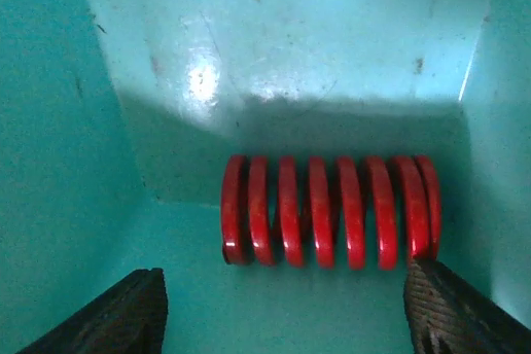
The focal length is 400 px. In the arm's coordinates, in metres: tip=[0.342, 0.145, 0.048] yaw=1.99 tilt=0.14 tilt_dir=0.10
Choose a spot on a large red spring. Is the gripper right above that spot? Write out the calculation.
Large red spring: pixel (310, 211)
Spot straight below the gripper: (278, 263)
Gap right in the picture ≈ 0.008 m
Gap up in the picture ≈ 0.014 m
Picture right, in the arm's axes = (cos(yaw), sin(yaw)) = (cos(1.99), sin(1.99)) = (-0.407, 0.913)
Picture up, in the arm's axes = (-sin(yaw), cos(yaw)) = (-0.913, -0.407)
Move = gap right × picture right + gap up × picture up = 0.008 × (-0.407, 0.913) + 0.014 × (-0.913, -0.407) = (-0.016, 0.002) m
New position = tip + move = (0.342, 0.145) + (-0.016, 0.002) = (0.326, 0.147) m
Length of the move = √((-0.016)² + 0.002²) = 0.016 m
Lined up (within 0.02 m)? 0.016 < 0.02, so yes
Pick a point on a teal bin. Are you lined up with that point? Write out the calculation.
Teal bin: pixel (136, 43)
Spot straight below the gripper: (278, 263)
Gap right in the picture ≈ -0.035 m
Gap up in the picture ≈ 0.047 m
Picture right, in the arm's axes = (cos(yaw), sin(yaw)) = (cos(1.99), sin(1.99)) = (-0.407, 0.913)
Picture up, in the arm's axes = (-sin(yaw), cos(yaw)) = (-0.913, -0.407)
Move = gap right × picture right + gap up × picture up = -0.035 × (-0.407, 0.913) + 0.047 × (-0.913, -0.407) = (-0.029, -0.051) m
New position = tip + move = (0.342, 0.145) + (-0.029, -0.051) = (0.313, 0.094) m
Length of the move = √((-0.029)² + (-0.051)²) = 0.059 m
Lined up (within 0.02 m)? 0.059 ≥ 0.02, so no
